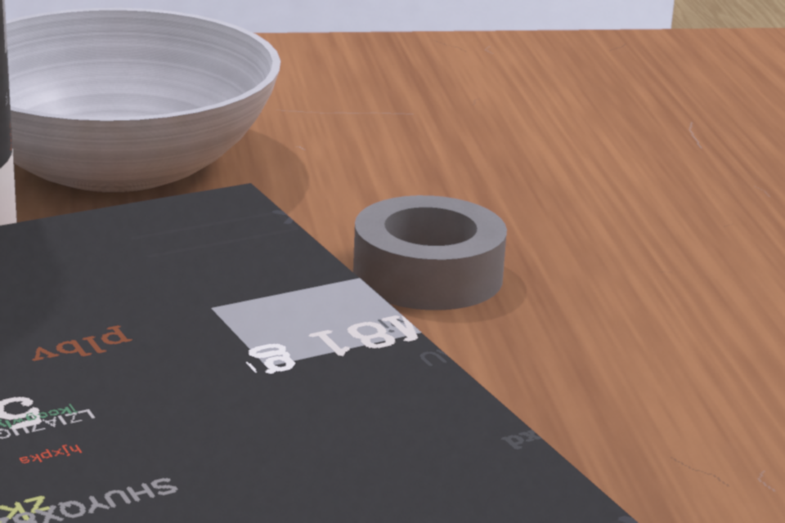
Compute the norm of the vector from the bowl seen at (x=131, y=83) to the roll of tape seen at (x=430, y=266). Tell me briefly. I'd say 20.1 cm.
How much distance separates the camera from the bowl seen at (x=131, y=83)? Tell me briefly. The camera is 72.6 cm from the bowl seen at (x=131, y=83).
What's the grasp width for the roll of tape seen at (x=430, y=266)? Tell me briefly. Roughly 5.1 cm.
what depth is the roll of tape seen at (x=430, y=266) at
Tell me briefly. 58.3 cm or so.
